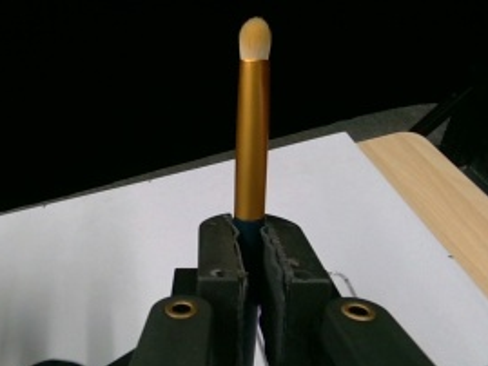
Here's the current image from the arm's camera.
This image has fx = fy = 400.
the gold ferrule at x=253, y=67 measured length: 3.6cm
depth of the gold ferrule at x=253, y=67: 8.6cm
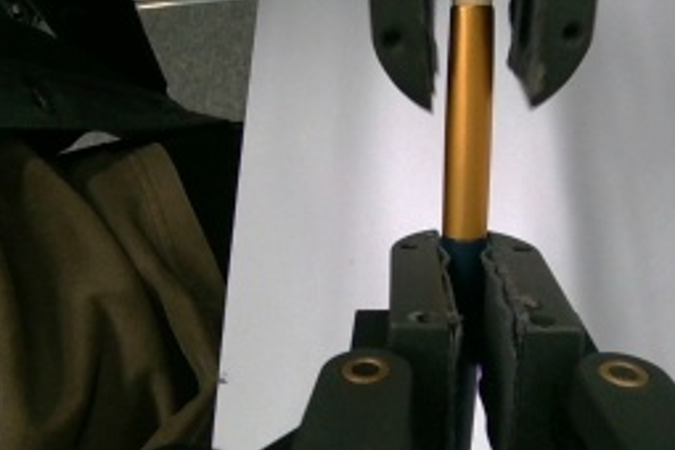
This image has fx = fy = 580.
depth of the gold ferrule at x=469, y=17: 8.4cm
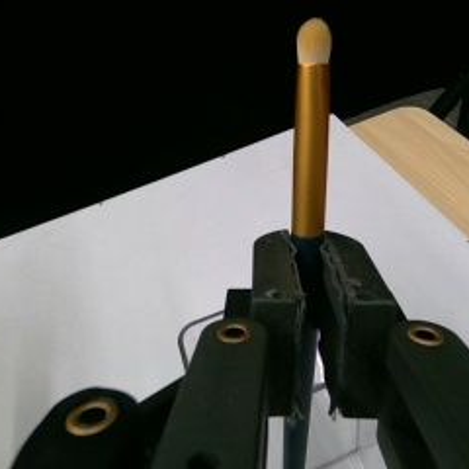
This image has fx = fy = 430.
depth of the gold ferrule at x=311, y=73: 8.6cm
